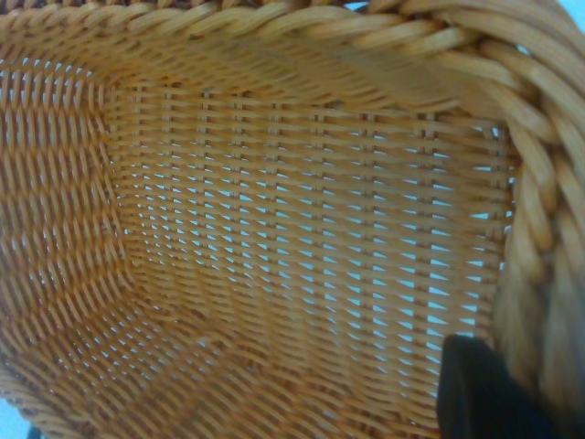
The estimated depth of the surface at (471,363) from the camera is 10.7 cm.
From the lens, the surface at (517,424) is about 8.6 cm away.
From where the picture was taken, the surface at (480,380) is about 10.0 cm away.
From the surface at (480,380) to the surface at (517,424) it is 1.5 cm.
